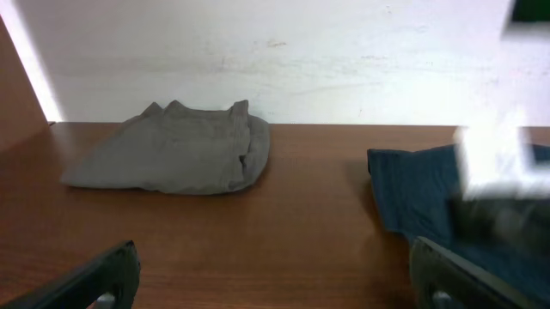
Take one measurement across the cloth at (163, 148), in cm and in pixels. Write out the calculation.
True size ≈ 30.6 cm
Endpoints: (94, 149), (269, 147)
Apparent size = √((269 - 94)² + (149 - 147)²) = 175 px
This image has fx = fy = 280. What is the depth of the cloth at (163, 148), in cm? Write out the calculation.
Depth = focal length · true size / apparent size = 280 · 30.6 / 175 = 49.0 cm
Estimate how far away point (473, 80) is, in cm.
57.1
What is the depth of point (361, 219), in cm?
35.9
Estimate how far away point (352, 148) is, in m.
0.526
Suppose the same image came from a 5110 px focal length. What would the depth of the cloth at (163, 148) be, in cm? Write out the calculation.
Depth = focal length · true size / apparent size = 5110 · 30.6 / 175 = 893.5 cm
